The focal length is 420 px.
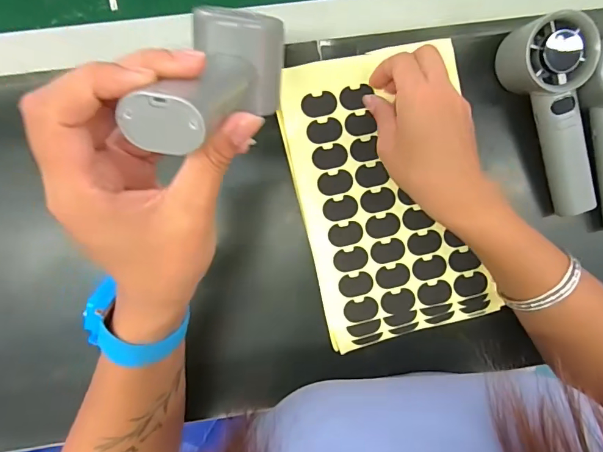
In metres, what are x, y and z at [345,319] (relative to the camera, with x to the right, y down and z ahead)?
(0.039, 0.079, 0.357)

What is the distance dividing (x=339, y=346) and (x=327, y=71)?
0.231 m

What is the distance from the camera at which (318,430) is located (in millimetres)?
223

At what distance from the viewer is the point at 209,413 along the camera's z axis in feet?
1.211

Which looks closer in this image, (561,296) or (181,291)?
(181,291)

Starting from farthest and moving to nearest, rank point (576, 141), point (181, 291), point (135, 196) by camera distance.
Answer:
point (576, 141), point (181, 291), point (135, 196)

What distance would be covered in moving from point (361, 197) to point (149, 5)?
23.5cm

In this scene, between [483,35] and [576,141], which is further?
[483,35]

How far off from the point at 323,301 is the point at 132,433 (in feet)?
0.527

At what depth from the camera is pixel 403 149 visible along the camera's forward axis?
0.953ft

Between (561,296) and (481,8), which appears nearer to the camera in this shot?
(561,296)

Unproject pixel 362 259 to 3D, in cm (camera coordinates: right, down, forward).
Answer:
(5.4, 2.8, 35.4)

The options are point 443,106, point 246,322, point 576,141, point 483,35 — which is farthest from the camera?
point 246,322

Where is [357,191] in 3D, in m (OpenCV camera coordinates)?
(0.049, -0.030, 0.351)

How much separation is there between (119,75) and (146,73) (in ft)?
0.036

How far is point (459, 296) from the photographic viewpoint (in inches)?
13.81

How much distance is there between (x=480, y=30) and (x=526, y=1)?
0.137ft

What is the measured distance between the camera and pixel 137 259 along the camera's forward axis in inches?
7.75

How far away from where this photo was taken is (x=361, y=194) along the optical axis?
1.152 feet

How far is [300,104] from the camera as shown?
347 millimetres

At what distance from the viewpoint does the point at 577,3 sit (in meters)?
0.322

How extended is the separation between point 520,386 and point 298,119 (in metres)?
0.249

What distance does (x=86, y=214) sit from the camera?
0.595ft
